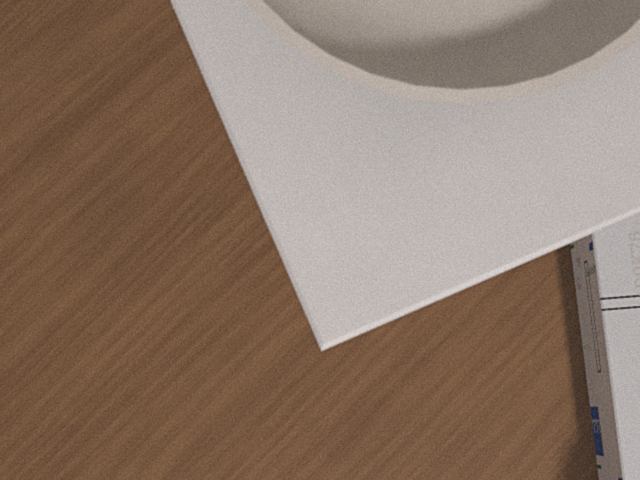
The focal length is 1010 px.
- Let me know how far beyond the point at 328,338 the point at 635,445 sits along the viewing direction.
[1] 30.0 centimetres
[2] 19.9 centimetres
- [2]
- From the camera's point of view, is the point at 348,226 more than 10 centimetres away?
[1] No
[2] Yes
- [2]
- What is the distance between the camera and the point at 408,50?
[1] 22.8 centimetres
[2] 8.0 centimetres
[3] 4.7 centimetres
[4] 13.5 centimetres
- [1]
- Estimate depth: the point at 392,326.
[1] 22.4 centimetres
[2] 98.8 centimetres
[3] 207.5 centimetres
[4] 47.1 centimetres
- [4]
